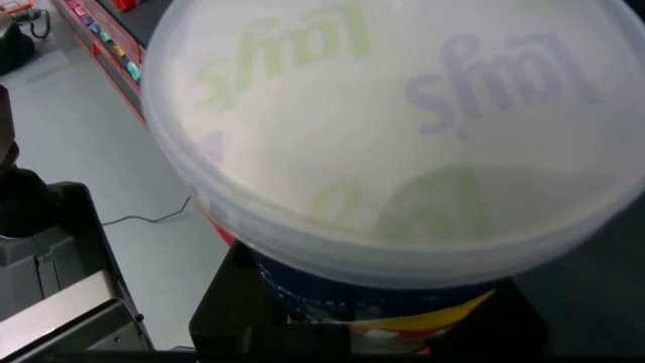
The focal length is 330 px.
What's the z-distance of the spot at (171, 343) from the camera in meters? 1.14 m
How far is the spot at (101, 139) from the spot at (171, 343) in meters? 1.14 m
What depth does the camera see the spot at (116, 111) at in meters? 1.80 m
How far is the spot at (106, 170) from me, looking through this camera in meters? 1.58 m
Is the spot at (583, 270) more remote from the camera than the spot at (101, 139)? no
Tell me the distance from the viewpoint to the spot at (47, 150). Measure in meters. 1.70 m
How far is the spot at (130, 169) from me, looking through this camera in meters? 1.57 m
